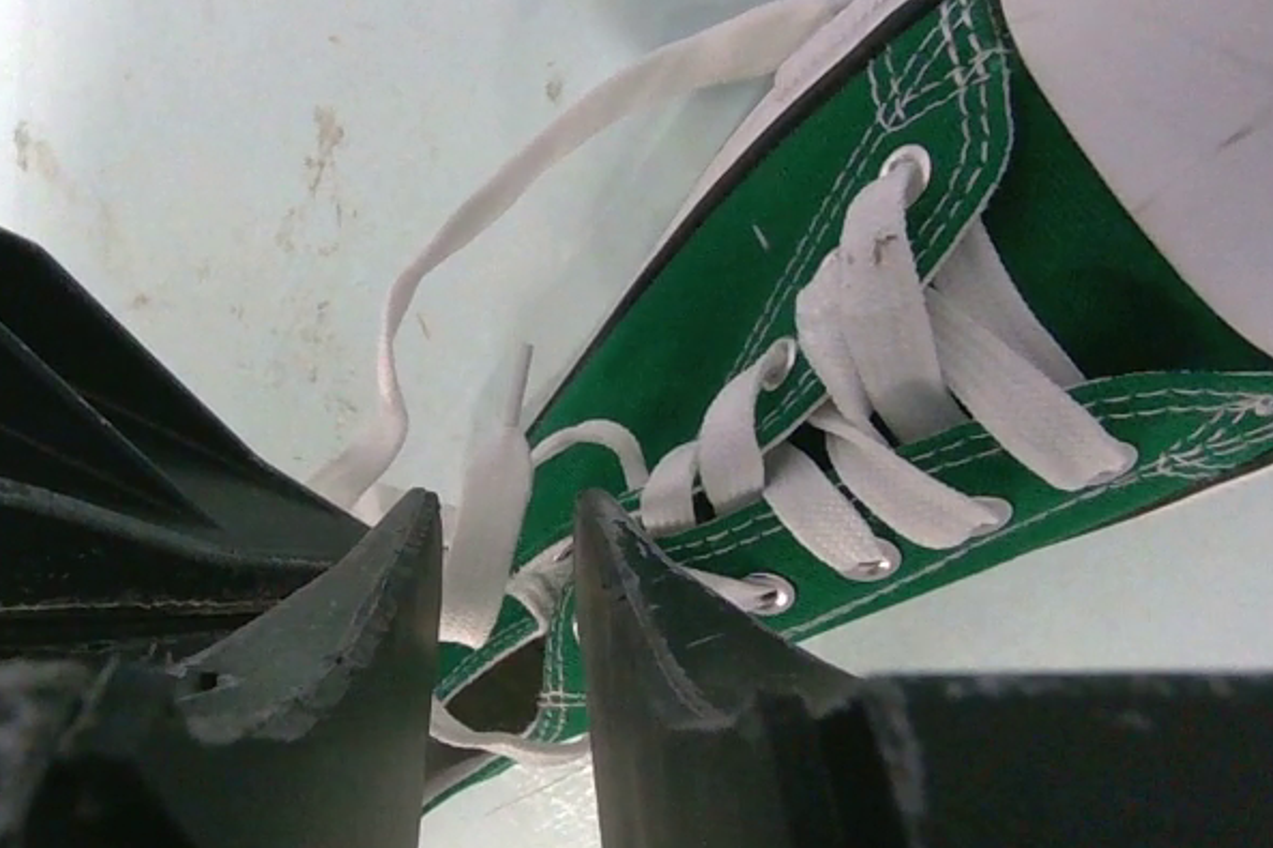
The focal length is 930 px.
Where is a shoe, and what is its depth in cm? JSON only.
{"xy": [1014, 305], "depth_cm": 12.6}
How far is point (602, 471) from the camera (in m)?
0.170
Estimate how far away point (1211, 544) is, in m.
0.164
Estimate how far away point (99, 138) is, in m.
0.300
